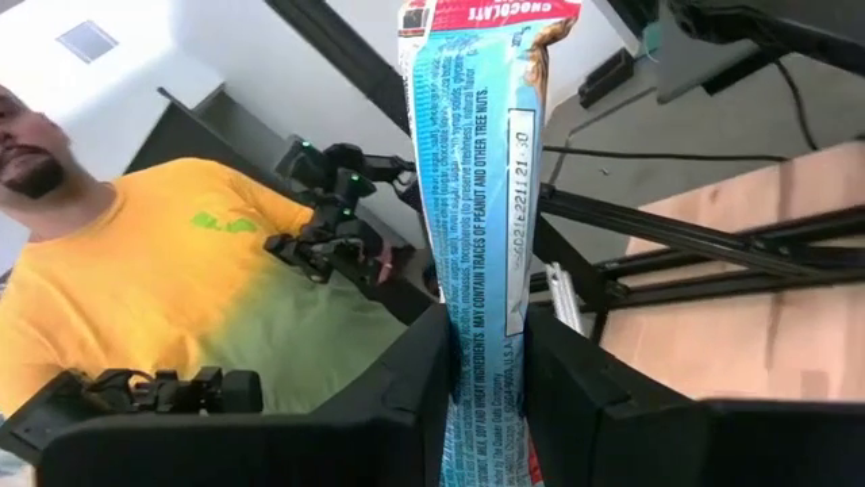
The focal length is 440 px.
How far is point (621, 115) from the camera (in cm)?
275.5
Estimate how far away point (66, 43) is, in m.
2.491
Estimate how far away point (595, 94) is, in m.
3.286
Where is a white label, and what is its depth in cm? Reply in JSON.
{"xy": [521, 117], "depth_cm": 8.2}
